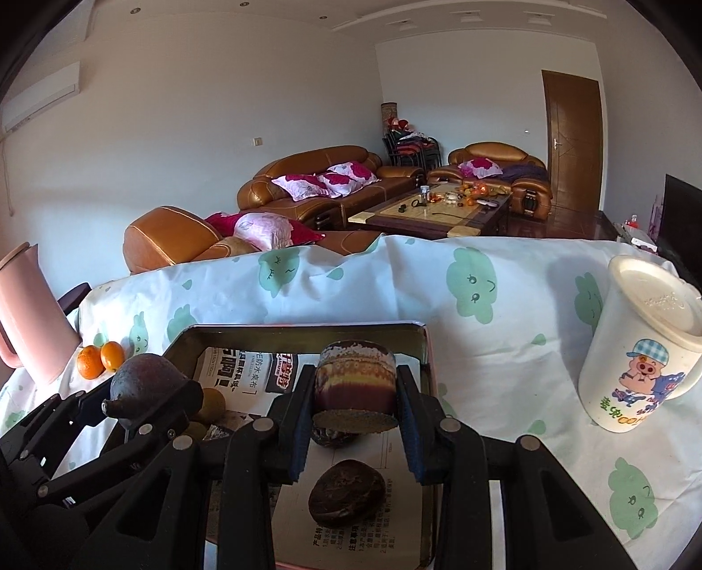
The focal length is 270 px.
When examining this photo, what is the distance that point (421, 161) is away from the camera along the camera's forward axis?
3.531m

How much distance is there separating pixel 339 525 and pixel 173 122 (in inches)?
108.16

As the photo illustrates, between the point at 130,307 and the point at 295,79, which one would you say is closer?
the point at 130,307

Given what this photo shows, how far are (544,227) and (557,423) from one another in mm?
3205

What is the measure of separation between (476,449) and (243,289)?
23.4cm

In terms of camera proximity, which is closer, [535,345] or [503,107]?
[535,345]

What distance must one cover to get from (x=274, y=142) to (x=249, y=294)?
2956 mm

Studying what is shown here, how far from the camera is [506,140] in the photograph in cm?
309.1

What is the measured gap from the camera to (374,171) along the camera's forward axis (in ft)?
10.903

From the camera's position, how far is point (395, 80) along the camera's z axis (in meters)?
3.533

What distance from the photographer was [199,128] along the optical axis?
193.5 centimetres

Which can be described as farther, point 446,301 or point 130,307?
point 130,307

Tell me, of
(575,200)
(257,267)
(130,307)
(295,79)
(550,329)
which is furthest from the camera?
(575,200)

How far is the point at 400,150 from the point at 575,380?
4.049m

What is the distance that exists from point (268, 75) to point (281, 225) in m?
2.318

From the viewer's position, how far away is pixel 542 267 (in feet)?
0.652

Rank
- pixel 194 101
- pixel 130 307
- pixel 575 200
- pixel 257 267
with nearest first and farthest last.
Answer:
pixel 257 267
pixel 130 307
pixel 194 101
pixel 575 200

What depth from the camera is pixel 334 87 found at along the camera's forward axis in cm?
302.7

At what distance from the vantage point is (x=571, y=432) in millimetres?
115

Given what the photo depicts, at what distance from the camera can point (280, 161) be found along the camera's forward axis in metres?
2.561

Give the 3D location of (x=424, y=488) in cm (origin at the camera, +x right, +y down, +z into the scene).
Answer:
(4.0, 11.0, 11.4)

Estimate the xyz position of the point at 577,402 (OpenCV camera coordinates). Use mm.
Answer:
(167, 83, 134)

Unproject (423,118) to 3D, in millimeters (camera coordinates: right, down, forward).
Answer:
(1132, -2677, 3661)
